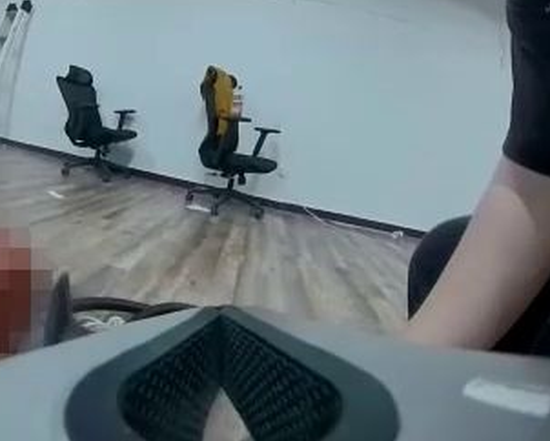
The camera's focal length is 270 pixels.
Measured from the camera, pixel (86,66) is 2.37m away.
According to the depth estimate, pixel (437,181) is 2.87m from the camera.
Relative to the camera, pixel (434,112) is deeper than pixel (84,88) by 0.42m.
